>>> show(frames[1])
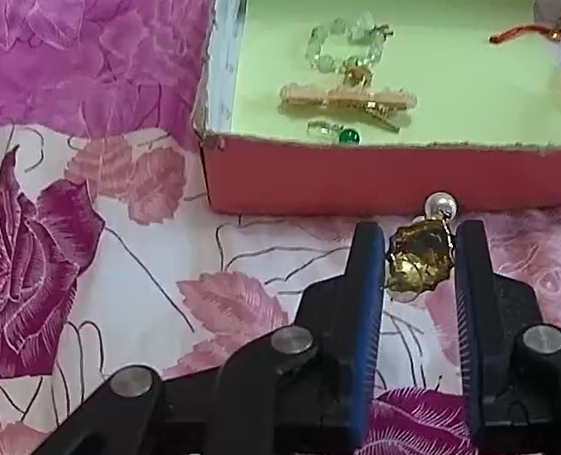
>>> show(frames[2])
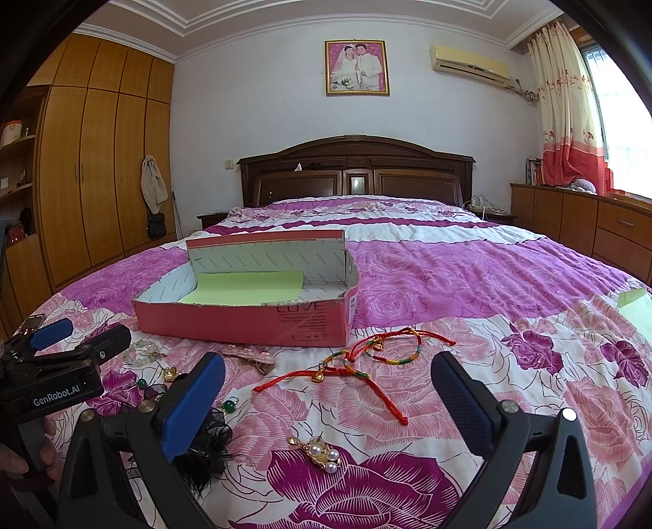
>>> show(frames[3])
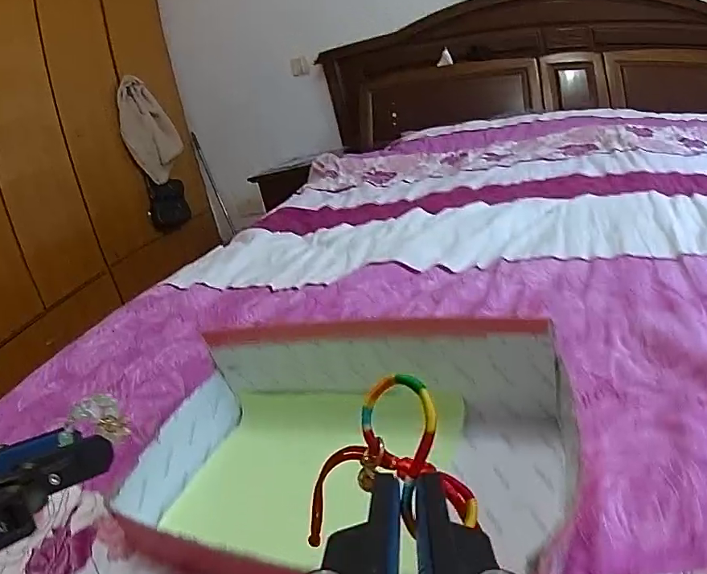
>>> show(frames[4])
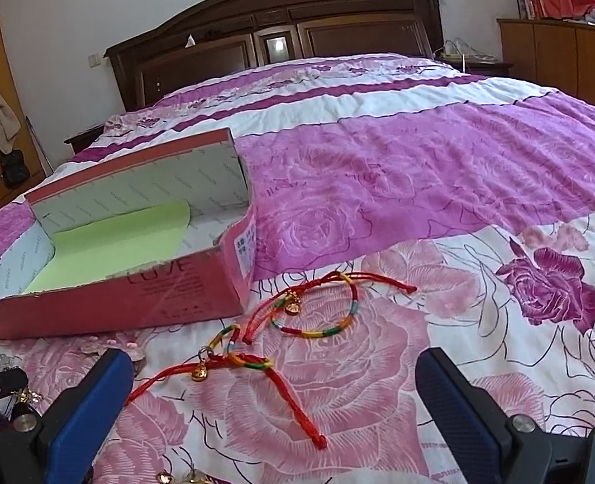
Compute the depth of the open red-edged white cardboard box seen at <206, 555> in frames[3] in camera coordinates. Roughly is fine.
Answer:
about 227 millimetres
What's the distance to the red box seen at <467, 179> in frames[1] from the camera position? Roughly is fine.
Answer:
about 193 millimetres
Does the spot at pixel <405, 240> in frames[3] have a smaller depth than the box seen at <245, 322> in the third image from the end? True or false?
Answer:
false
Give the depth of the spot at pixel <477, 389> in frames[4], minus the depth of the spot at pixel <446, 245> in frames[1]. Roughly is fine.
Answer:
-42 millimetres
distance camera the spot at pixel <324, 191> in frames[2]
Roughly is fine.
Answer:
about 1920 millimetres
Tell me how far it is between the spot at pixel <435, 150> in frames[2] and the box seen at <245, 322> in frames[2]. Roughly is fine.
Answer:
about 2192 millimetres
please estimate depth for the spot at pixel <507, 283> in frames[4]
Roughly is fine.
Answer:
about 189 millimetres
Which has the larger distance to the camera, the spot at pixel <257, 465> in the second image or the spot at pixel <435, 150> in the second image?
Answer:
the spot at pixel <435, 150> in the second image
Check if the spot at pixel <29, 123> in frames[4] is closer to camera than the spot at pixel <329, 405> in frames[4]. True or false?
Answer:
false
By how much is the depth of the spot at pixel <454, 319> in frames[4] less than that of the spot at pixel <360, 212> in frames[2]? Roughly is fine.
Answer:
1074 millimetres
